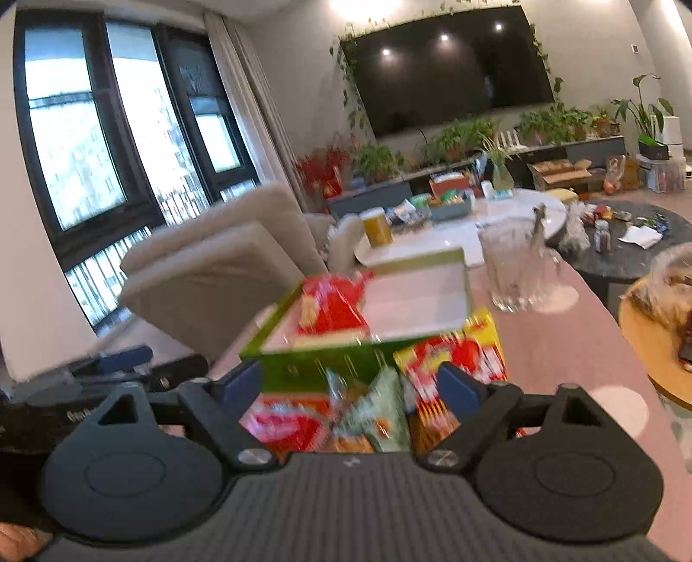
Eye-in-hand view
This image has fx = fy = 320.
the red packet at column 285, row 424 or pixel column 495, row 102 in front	the red packet at column 285, row 424
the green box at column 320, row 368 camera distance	0.34 m
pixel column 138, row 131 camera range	1.35 m
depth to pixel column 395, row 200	2.43 m
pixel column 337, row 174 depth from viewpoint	2.48 m
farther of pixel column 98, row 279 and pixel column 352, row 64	pixel column 352, row 64
